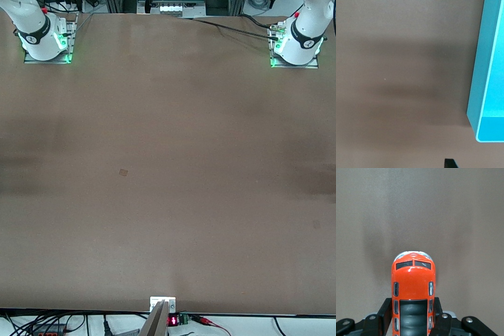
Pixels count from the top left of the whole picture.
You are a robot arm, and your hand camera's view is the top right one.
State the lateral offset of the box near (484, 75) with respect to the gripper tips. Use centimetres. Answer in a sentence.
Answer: For the fingers to line up with the box near (484, 75), the hand should shift 18 centimetres right.
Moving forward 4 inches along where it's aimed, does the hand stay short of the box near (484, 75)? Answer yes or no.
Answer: yes
